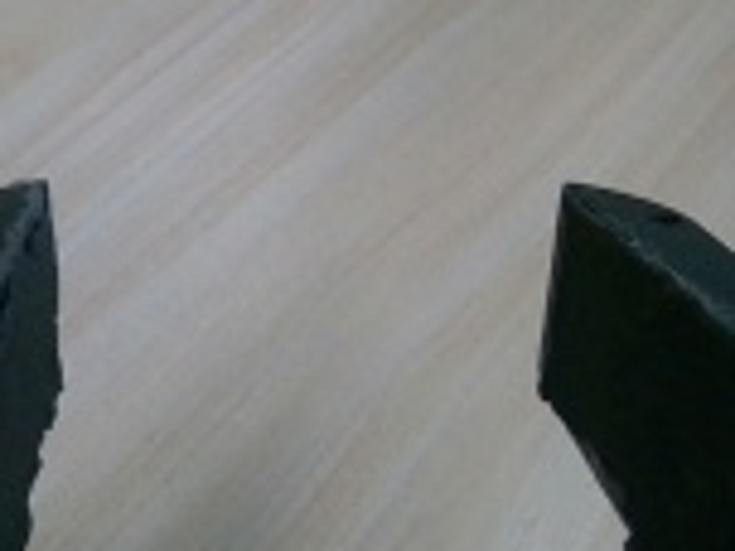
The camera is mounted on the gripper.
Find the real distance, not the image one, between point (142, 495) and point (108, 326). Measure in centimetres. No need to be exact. 3 centimetres
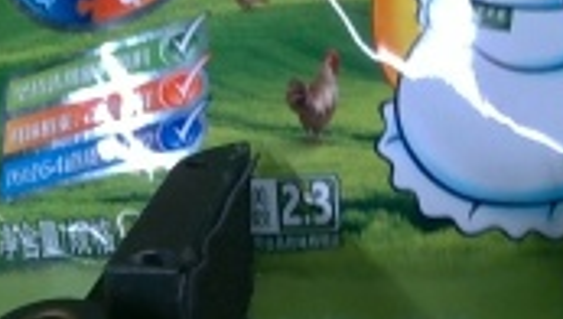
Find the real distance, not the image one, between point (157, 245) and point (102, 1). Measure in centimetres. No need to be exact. 5 centimetres
